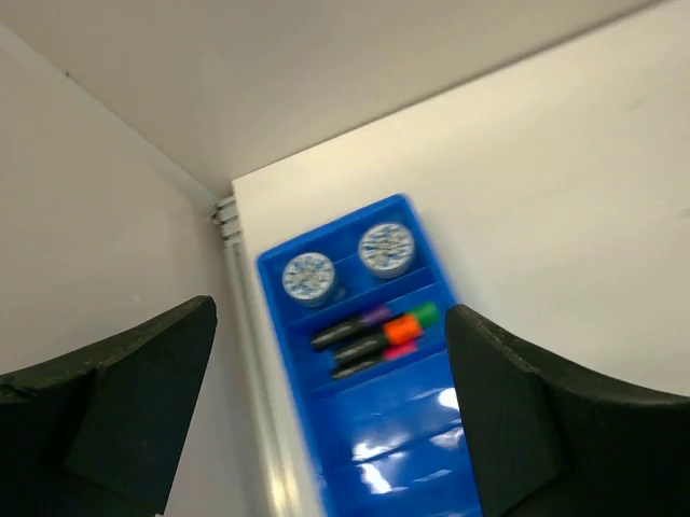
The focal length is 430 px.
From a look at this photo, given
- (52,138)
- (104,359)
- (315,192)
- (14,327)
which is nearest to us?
(104,359)

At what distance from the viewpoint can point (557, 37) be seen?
609 millimetres

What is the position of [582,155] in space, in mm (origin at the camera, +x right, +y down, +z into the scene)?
(308, -138, 544)

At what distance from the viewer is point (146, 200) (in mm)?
513

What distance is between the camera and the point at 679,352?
43.5cm

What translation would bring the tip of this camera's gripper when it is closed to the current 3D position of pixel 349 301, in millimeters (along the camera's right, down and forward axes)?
(12, 28, 340)

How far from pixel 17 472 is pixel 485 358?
0.316 feet

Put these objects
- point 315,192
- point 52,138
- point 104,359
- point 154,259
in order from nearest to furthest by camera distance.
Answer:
point 104,359 → point 52,138 → point 154,259 → point 315,192

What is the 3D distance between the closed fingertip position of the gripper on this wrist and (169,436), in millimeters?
63

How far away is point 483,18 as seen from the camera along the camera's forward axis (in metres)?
0.55

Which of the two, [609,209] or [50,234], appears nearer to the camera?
[50,234]

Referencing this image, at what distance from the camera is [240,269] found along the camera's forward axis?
2.070 feet

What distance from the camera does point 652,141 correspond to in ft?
1.73

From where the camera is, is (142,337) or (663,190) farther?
(663,190)

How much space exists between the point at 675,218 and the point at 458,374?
1.655ft

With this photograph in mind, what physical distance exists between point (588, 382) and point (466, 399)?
0.05m

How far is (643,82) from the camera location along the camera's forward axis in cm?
56.1

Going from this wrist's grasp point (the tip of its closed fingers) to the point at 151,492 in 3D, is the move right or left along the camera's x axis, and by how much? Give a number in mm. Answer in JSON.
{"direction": "left", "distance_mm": 41}

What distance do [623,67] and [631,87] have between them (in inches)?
1.44

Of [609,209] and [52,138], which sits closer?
[52,138]

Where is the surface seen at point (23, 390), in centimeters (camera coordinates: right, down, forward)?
(-5.1, 2.0, 6.6)

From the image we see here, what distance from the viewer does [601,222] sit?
0.51 meters

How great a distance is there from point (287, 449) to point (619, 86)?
0.64 m

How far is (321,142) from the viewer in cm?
66.3

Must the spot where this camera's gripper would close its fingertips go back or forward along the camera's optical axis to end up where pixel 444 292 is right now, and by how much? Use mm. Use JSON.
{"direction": "forward", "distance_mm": 295}

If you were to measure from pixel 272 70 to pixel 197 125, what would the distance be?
5.02 inches

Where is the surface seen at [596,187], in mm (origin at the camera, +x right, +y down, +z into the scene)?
(314, -93, 523)
